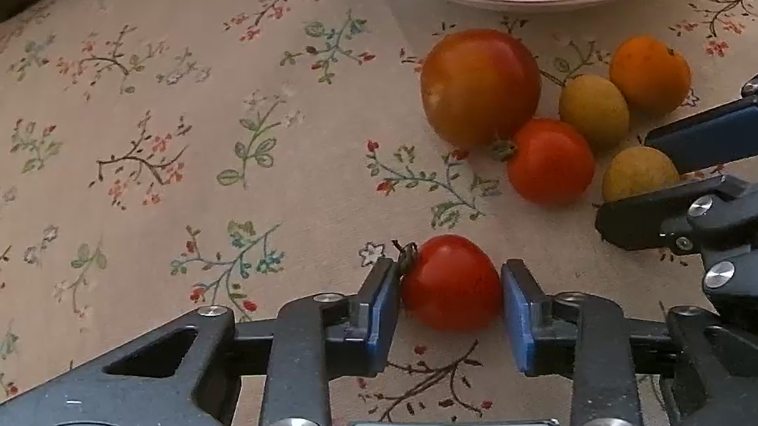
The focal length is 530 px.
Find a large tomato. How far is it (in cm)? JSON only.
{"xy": [481, 88], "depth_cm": 17.5}
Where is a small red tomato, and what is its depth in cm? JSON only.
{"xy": [452, 282], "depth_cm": 14.4}
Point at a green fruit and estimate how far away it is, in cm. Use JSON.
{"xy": [595, 111], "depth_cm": 18.3}
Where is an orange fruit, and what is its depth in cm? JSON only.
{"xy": [650, 74], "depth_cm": 18.3}
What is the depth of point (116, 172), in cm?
20.8
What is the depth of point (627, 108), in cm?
18.7
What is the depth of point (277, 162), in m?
0.20
